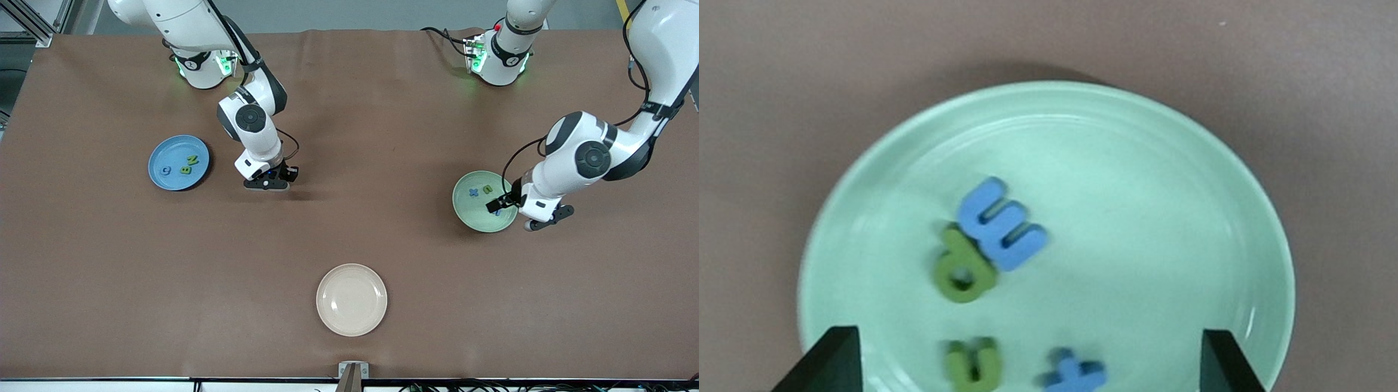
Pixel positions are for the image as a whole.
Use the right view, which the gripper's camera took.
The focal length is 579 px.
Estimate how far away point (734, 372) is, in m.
0.268
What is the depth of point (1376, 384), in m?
0.282
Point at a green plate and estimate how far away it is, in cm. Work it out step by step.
Position in the image: (1181, 197)
Endpoints: (799, 287), (1294, 287)
Size in the image = 1294 − 799 = 495 px
Physical size ≈ 19.6 cm
Depth = focal length × physical size / size in the image = 579 × 19.6 / 495 = 22.9 cm
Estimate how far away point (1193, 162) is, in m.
0.235
